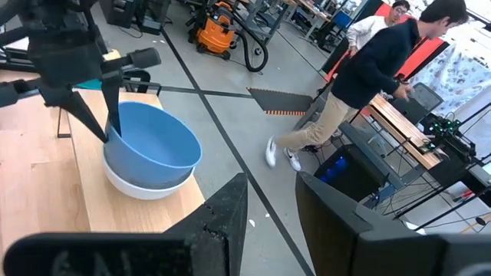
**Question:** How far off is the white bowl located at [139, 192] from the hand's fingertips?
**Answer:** 312 mm

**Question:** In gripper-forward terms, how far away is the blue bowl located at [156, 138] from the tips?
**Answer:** 306 mm

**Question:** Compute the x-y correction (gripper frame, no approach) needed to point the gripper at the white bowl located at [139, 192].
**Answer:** Left 171 mm, down 146 mm

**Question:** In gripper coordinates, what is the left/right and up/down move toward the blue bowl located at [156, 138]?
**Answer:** Left 170 mm, down 93 mm

